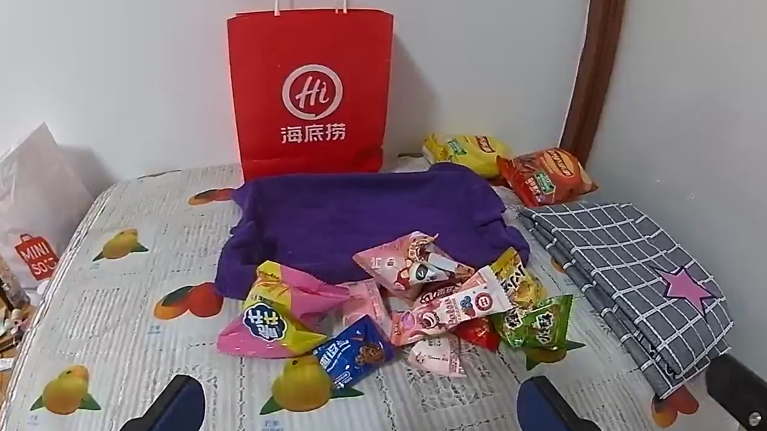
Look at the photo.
[request] Would a small pan to the left move the red chip bag at <545, 177> closer to the edge of the picture?
A: yes
B: no
[reply] A
[request] Pulling the red chip bag at <545, 177> to centre it in the picture: is the trailing edge its left or right side?
A: left
B: right
[reply] B
